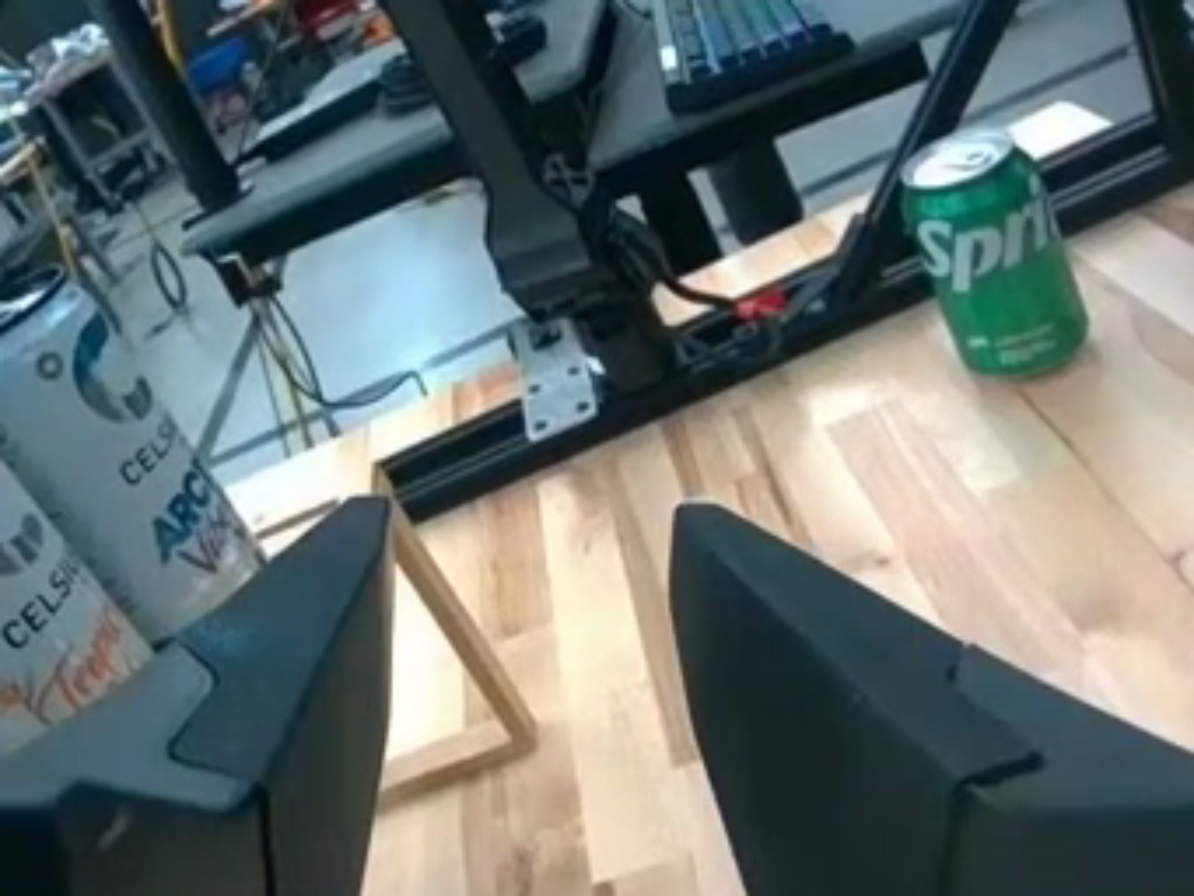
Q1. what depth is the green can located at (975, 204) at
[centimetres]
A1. roughly 55.4 cm

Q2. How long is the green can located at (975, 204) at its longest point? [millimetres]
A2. roughly 130 mm

